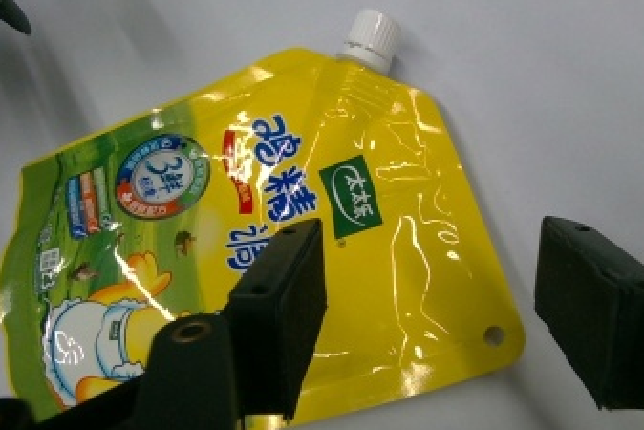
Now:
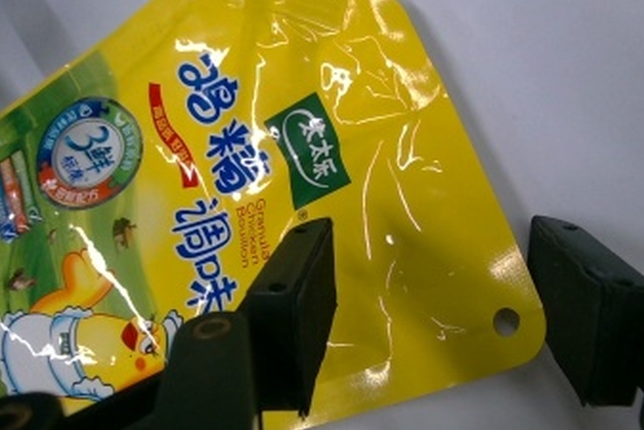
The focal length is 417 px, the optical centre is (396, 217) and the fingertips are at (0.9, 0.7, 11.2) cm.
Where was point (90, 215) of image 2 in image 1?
[157, 225]
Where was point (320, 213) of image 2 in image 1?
[354, 243]
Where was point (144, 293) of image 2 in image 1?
[195, 294]
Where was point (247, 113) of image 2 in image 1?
[304, 163]
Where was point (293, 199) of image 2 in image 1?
[334, 231]
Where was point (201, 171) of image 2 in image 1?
[257, 201]
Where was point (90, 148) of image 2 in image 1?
[165, 172]
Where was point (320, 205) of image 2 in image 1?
[356, 238]
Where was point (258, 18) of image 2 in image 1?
[325, 96]
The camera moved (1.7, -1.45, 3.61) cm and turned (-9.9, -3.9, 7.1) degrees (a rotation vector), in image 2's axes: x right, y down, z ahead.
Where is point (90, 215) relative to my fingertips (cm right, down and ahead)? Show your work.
In image 1: (157, 225)
Lens distortion: small
Without the rotation = (157, 225) rotated by (9.9, 3.9, -7.1) degrees = (190, 181)
Shift in x = 190 - 90 = 100 px
Pixels from centre = 190 - 396 = -206 px
Depth = (focal length * move right - pixels from centre * move ahead) / shift = (417 * 1.7 - (-206) * 3.61) / 100 = (708.9 - (-743.66)) / 100 = 1452.56 / 100 = 14.5 cm
Right of the camera ~ -10.8 cm
Down from the camera ~ -0.1 cm
From the fingertips = (right, down, depth) - fingertips = (-10.8, -0.1, 14.5) - (0.9, 0.7, 11.2) = (-11.7, -0.8, 3.3) cm
Would the fingertips close on that exact spot? no
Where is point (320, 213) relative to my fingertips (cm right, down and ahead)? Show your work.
In image 1: (354, 243)
Lens distortion: small
Without the rotation = (354, 243) rotated by (9.9, 3.9, -7.1) degrees = (381, 174)
Shift in x = 381 - 320 = 61 px
Pixels from centre = 381 - 396 = -15 px
Depth = (focal length * move right - pixels from centre * move ahead) / shift = (417 * 1.7 - (-15) * 3.61) / 61 = (708.9 - (-54.15)) / 61 = 763.05 / 61 = 12.5 cm
Right of the camera = (x - centre x) * depth / focal length = (320 - 396) * 12.5 / 417 = -2.3 cm
Down from the camera = (y - centre y) * depth / focal length = (213 - 217) * 12.5 / 417 = -0.1 cm
From the fingertips = (right, down, depth) - fingertips = (-2.3, -0.1, 12.5) - (0.9, 0.7, 11.2) = (-3.2, -0.8, 1.3) cm
Would the fingertips close on that exact spot? maybe
